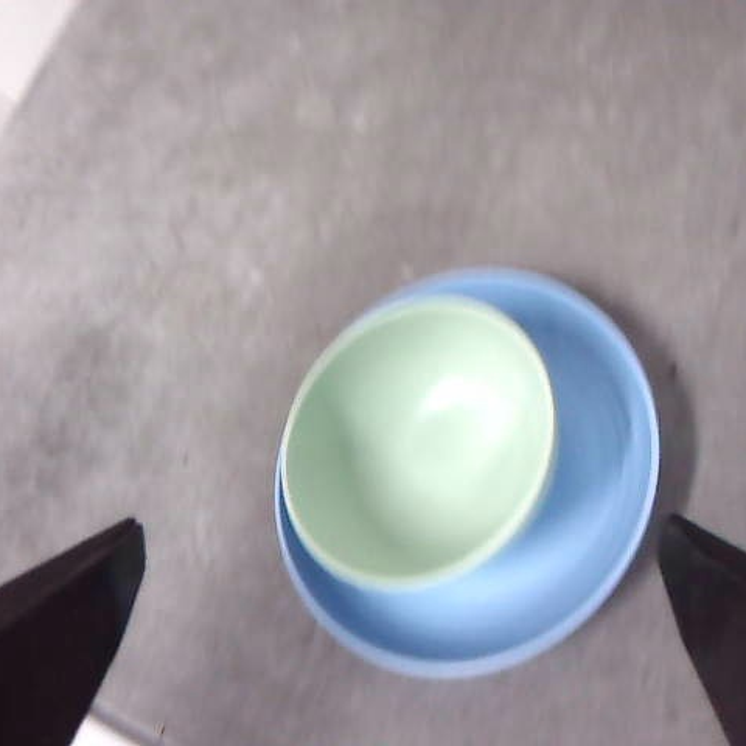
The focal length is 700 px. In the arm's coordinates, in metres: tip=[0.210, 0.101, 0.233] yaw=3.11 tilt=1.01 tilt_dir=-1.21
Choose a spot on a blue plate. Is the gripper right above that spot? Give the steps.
Blue plate: pixel (487, 620)
Spot straight below the gripper: (671, 676)
Offset right in the image ≈ -0.074 m
Offset up in the image ≈ 0.026 m
Image right, in the arm's axes = (cos(yaw), sin(yaw)) = (cos(3.11), sin(3.11)) = (-1.000, 0.032)
Image up, in the arm's axes = (-sin(yaw), cos(yaw)) = (-0.032, -1.000)
Move = offset right * image right + offset up * image up = -0.074 * (-1.000, 0.032) + 0.026 * (-0.032, -1.000) = (0.073, -0.028) m
New position = tip + move = (0.210, 0.101) + (0.073, -0.028) = (0.283, 0.073) m
Length of the move = sqrt(0.073^2 + (-0.028)^2) = 0.078 m
Lined up (within 0.02 m)? 0.078 >= 0.02, so no
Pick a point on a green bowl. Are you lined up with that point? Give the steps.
Green bowl: pixel (417, 443)
Spot straight below the gripper: (671, 676)
Offset right in the image ≈ -0.106 m
Offset up in the image ≈ 0.118 m
Image right, in the arm's axes = (cos(yaw), sin(yaw)) = (cos(3.11), sin(3.11)) = (-1.000, 0.032)
Image up, in the arm's axes = (-sin(yaw), cos(yaw)) = (-0.032, -1.000)
Move = offset right * image right + offset up * image up = -0.106 * (-1.000, 0.032) + 0.118 * (-0.032, -1.000) = (0.102, -0.121) m
New position = tip + move = (0.210, 0.101) + (0.102, -0.121) = (0.312, -0.020) m
Length of the move = sqrt(0.102^2 + (-0.121)^2) = 0.158 m
Lined up (within 0.02 m)? 0.158 >= 0.02, so no
